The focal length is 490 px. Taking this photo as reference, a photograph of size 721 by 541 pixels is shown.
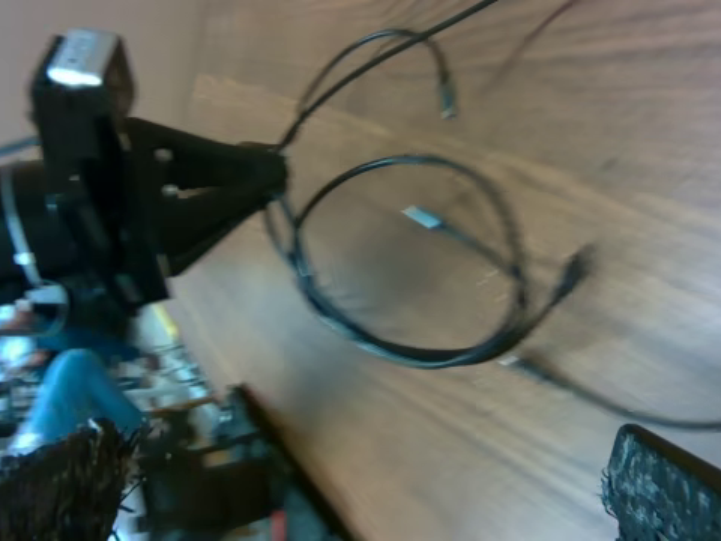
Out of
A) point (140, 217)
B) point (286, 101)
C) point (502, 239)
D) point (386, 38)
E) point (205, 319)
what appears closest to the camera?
point (140, 217)

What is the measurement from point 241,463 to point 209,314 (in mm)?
292

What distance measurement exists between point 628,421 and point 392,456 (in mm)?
209

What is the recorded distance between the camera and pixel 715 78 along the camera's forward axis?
254 mm

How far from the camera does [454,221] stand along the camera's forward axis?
38.8cm

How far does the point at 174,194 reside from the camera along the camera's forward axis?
0.223m

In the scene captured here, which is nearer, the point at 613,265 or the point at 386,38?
the point at 613,265

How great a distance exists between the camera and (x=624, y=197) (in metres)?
0.288

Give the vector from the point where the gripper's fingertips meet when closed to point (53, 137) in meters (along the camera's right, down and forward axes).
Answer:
(-0.123, -0.086, 0.098)

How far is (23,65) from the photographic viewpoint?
0.733 metres

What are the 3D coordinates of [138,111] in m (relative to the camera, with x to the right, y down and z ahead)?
(-0.379, -0.272, 0.843)

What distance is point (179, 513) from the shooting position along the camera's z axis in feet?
1.399

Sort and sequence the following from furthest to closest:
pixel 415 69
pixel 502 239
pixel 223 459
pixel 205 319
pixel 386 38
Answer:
1. pixel 205 319
2. pixel 223 459
3. pixel 386 38
4. pixel 415 69
5. pixel 502 239

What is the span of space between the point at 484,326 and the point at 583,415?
3.57 inches

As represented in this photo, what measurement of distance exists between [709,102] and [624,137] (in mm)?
46

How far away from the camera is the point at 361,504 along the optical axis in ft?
1.489

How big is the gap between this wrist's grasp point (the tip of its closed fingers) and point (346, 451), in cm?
40.7

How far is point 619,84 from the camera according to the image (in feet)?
0.962

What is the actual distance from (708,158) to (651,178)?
0.029 metres

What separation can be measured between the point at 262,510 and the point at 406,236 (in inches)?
12.45

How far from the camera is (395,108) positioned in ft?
1.472

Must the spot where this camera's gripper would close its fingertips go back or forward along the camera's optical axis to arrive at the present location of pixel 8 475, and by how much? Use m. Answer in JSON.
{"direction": "back", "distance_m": 0.026}

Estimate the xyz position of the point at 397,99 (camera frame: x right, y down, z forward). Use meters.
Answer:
(0.034, -0.157, 0.448)

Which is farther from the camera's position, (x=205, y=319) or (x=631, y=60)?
(x=205, y=319)

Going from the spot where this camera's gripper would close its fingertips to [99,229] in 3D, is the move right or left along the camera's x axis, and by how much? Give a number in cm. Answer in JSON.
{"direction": "left", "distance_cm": 10.9}

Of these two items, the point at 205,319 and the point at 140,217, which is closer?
the point at 140,217

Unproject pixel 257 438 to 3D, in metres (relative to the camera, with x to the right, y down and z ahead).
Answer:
(-0.115, 0.188, 0.552)
